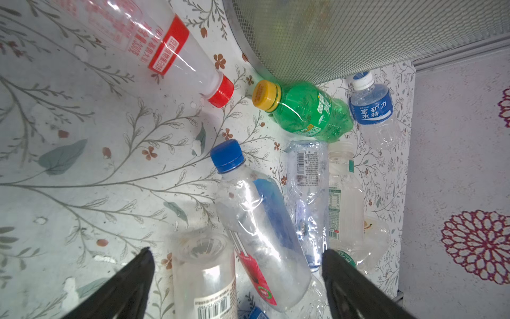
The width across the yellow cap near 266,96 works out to 31 mm.
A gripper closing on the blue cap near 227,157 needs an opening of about 28 mm.
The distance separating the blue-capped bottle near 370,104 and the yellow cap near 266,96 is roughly 254 mm.
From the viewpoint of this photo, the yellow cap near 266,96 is 193 mm away.
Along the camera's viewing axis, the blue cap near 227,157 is 164 mm out.
